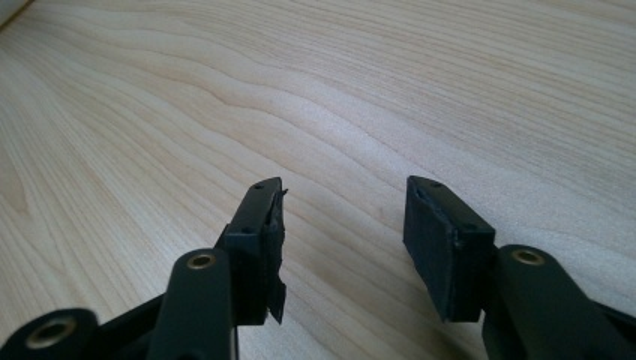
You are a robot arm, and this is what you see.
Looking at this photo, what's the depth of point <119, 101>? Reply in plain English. Point <119, 101> lies at roughly 7.4 in from the camera.
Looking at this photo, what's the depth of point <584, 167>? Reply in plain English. The distance from the camera to point <584, 167> is 4.2 in.
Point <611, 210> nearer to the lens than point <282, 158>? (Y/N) Y
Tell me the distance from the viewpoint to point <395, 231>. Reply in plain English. The camera sees point <395, 231> at a depth of 4.5 in.
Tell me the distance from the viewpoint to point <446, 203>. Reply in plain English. From the look of it, point <446, 203> is 3.0 in from the camera.
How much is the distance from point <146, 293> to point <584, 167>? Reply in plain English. As the crow flies, point <146, 293> to point <584, 167> is 6.6 in.
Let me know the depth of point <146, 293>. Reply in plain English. The camera is separated from point <146, 293> by 5.1 in.
